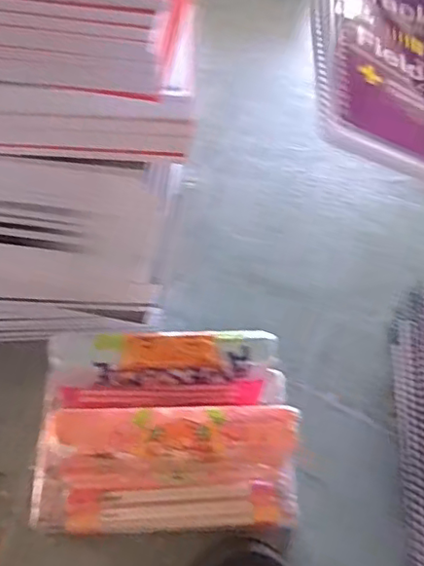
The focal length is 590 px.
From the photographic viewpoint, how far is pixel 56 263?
0.52 meters

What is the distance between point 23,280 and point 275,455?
0.889 feet

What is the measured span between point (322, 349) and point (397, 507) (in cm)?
14.0

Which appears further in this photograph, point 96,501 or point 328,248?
point 328,248

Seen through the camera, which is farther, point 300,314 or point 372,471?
point 300,314

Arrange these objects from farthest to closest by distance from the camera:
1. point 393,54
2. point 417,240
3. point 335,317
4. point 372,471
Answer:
1. point 417,240
2. point 335,317
3. point 372,471
4. point 393,54

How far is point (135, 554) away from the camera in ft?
1.52

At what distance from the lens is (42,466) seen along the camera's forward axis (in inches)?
17.36

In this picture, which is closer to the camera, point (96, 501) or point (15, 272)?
point (96, 501)

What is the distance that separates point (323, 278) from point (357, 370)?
10.6 centimetres

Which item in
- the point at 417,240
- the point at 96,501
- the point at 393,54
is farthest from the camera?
the point at 417,240

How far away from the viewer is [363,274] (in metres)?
0.60

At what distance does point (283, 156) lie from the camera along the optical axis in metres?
0.71

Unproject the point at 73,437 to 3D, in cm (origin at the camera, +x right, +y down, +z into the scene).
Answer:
(-8.3, 9.2, 36.5)

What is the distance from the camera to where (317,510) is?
0.47 meters

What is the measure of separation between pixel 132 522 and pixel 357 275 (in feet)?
1.03

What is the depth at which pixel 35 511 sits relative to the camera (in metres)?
0.43

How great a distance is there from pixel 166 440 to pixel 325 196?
0.40m

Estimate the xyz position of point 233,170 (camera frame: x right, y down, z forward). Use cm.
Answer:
(2.6, -13.1, 67.8)

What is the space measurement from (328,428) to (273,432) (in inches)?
5.83

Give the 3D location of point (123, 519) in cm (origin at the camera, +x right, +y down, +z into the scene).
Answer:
(-6.3, 16.5, 43.4)

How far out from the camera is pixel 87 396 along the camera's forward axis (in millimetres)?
424

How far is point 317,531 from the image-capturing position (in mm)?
459
